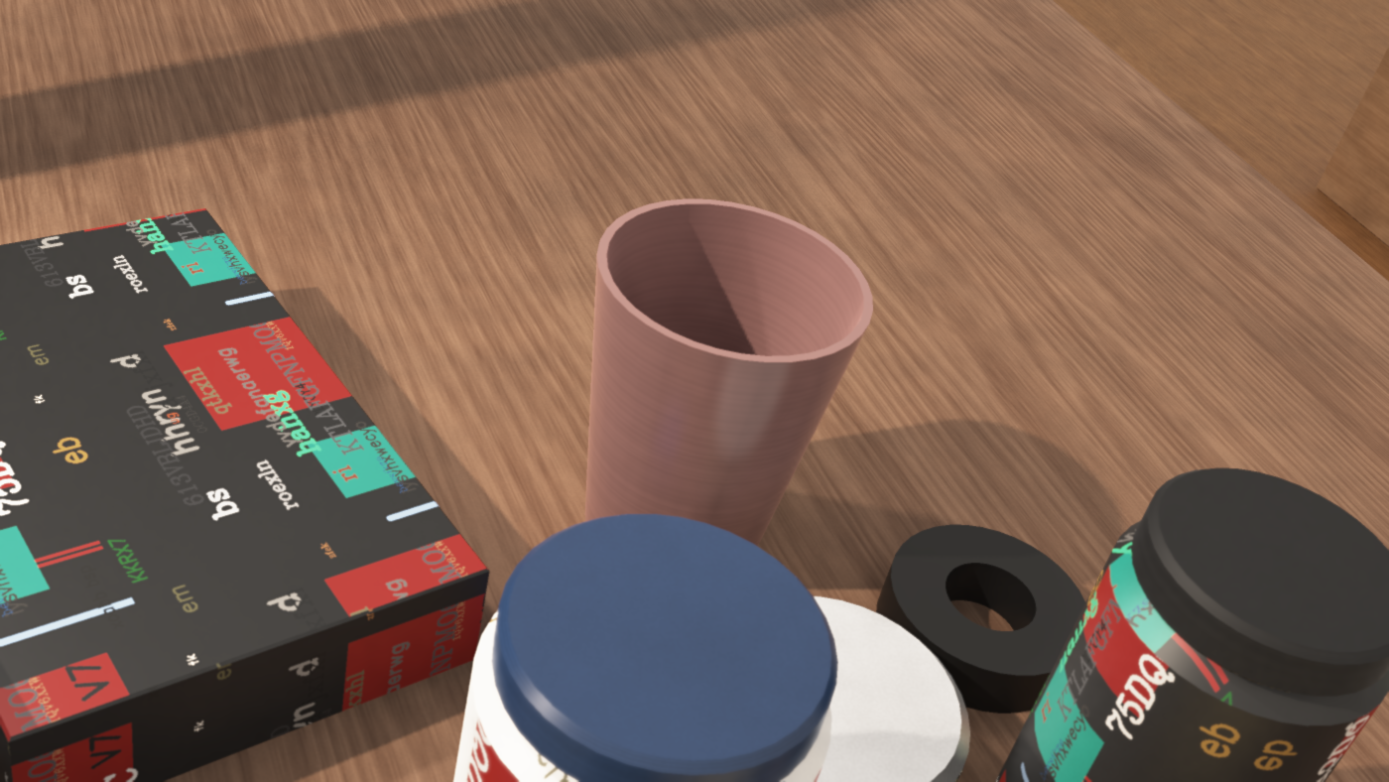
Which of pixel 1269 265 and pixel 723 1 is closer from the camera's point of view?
pixel 1269 265

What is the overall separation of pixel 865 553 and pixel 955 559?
3.6cm

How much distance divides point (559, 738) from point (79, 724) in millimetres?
154

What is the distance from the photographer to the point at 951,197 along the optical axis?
0.784 m

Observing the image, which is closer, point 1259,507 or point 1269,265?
point 1259,507

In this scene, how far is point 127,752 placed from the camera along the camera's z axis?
41.0cm

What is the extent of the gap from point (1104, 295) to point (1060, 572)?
234 millimetres

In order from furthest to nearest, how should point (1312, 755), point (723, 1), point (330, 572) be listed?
point (723, 1) > point (330, 572) > point (1312, 755)

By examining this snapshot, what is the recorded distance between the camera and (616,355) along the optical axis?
473mm

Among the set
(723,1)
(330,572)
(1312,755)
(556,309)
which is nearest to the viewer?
(1312,755)

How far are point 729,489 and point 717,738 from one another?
0.184 metres

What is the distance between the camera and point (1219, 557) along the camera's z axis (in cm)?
36.8

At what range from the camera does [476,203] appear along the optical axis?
0.690m

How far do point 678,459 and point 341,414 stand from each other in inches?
4.38

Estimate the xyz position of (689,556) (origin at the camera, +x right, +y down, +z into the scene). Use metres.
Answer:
(-0.001, 0.038, 0.351)

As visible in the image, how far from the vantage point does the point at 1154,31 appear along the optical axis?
3133 millimetres

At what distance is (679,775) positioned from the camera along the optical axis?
0.305 m

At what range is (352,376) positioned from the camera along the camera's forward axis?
57.9cm

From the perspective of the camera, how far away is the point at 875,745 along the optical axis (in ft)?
1.451

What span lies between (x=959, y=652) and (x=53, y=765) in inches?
10.73

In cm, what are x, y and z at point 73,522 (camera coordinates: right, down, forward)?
(-17.7, 3.8, 44.0)

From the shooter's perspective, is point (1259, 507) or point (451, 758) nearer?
point (1259, 507)

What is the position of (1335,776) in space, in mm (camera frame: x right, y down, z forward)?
(216, 130, 518)
